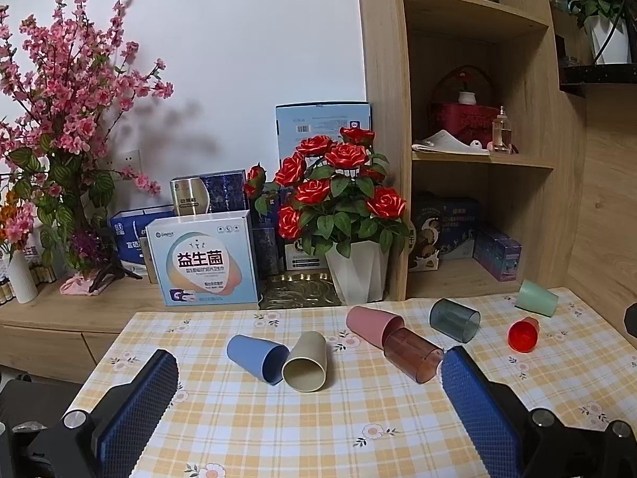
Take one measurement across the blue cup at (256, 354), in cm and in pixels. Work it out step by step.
Physical size: about 6.3 cm
Edge pixels: (251, 374), (261, 338)
Size in pixels = sqrt((261 - 251)^2 + (374 - 338)^2) = 37 px
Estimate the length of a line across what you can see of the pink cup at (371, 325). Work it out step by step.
Physical size: about 6.6 cm
Edge pixels: (364, 339), (381, 310)
Size in pixels = sqrt((381 - 364)^2 + (339 - 310)^2) = 34 px
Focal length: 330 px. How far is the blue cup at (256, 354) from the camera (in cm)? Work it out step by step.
Depth = focal length * physical size / size in pixels = 330 * 6.3 / 37 = 56.2 cm
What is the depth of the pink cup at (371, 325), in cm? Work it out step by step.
Depth = focal length * physical size / size in pixels = 330 * 6.6 / 34 = 64.1 cm
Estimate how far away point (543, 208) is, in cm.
70.3
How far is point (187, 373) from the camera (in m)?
0.56
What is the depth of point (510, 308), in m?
0.69
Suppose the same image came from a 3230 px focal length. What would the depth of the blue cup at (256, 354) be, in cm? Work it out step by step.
Depth = focal length * physical size / size in pixels = 3230 * 6.3 / 37 = 550.0 cm
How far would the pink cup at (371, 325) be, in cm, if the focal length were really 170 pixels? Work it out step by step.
Depth = focal length * physical size / size in pixels = 170 * 6.6 / 34 = 33.0 cm
